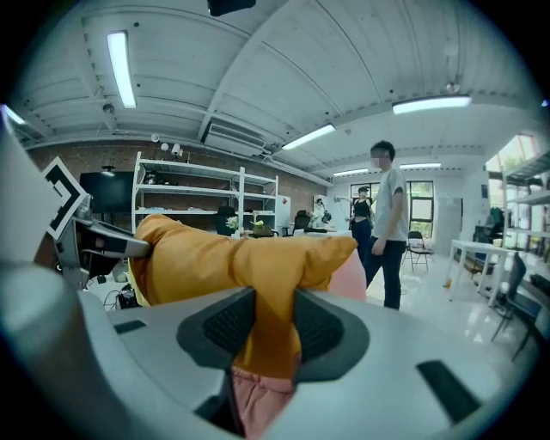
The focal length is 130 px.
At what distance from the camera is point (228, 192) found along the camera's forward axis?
2.453 meters

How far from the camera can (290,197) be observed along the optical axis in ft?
14.407

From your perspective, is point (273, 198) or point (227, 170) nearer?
point (227, 170)

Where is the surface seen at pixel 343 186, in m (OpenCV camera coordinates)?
(2.747, -1.478, 4.858)

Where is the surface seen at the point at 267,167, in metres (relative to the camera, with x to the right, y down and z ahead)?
(-0.249, -1.648, 3.704)

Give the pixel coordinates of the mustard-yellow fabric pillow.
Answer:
(218,259)

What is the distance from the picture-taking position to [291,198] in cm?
441.0

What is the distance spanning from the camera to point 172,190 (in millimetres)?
2062

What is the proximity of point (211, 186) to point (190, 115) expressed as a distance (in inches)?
60.05

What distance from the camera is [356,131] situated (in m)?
2.237

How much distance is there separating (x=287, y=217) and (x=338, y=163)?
8.160 feet

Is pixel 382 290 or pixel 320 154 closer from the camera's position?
pixel 382 290

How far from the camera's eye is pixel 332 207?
525.5 centimetres

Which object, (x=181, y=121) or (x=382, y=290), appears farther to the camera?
(x=181, y=121)

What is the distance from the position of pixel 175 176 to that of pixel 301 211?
3083 mm

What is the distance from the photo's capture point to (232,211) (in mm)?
2412

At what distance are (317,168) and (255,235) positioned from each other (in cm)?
384.8

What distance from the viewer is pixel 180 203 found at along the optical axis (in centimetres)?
232.8
